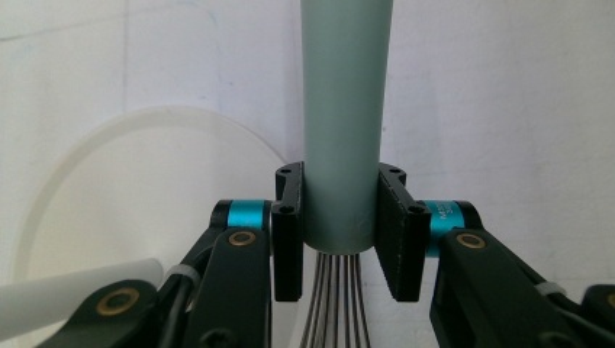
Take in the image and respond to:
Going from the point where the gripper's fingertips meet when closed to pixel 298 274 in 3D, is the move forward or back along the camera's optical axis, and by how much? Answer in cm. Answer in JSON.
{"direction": "back", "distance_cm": 3.3}

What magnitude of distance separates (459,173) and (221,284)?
0.155 metres

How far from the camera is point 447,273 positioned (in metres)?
0.067

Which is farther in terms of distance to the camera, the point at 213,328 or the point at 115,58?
the point at 115,58

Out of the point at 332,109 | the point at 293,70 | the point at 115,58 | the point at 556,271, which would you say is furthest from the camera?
the point at 115,58

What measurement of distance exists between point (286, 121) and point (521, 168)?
13.5 cm

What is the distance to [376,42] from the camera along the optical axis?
75 millimetres

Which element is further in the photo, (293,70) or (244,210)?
(293,70)

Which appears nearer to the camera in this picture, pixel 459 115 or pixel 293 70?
pixel 459 115

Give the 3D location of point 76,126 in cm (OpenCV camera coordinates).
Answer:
(-16.7, -3.4, 22.5)

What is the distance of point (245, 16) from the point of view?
0.211 metres

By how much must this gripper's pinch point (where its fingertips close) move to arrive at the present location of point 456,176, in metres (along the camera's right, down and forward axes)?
(0.073, -0.006, 0.060)

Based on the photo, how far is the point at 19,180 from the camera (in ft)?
0.749

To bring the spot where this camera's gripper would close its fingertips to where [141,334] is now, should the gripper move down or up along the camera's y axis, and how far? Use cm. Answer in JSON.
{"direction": "down", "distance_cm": 1.8}

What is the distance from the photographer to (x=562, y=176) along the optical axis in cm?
16.4

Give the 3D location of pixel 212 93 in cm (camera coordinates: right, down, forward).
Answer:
(-6.3, -5.3, 20.8)

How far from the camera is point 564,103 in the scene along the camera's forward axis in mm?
168

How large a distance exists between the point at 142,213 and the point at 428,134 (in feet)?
0.584

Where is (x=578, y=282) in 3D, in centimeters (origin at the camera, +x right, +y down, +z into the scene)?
(13.6, 5.4, 15.7)

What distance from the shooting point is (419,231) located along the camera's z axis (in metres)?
0.075

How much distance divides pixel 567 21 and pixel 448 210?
6.74 inches

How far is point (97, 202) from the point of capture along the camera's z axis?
0.658 ft

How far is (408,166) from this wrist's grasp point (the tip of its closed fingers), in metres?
0.082

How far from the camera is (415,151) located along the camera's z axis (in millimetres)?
180

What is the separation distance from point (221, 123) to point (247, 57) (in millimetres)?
50

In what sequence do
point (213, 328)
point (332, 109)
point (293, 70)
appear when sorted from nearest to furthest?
1. point (213, 328)
2. point (332, 109)
3. point (293, 70)

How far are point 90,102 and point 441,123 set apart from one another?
0.239m
